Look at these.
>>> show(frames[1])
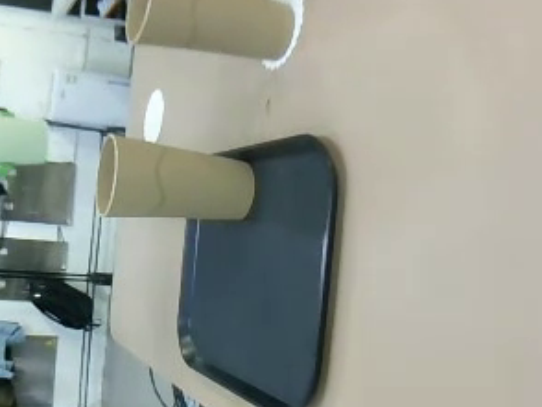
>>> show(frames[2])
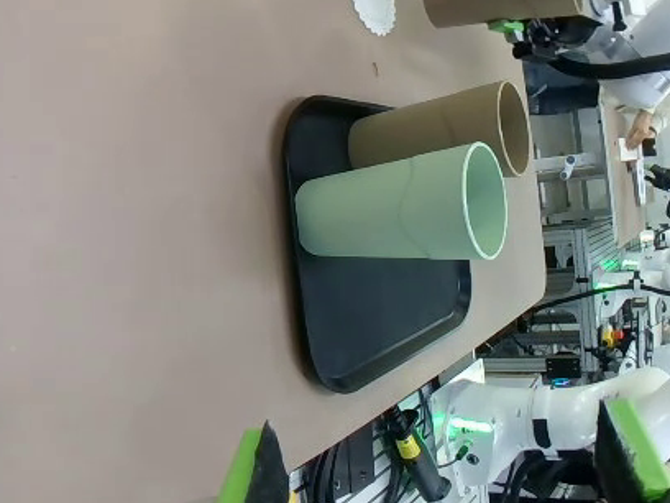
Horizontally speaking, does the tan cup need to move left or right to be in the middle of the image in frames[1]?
right
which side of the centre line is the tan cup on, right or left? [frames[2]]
right
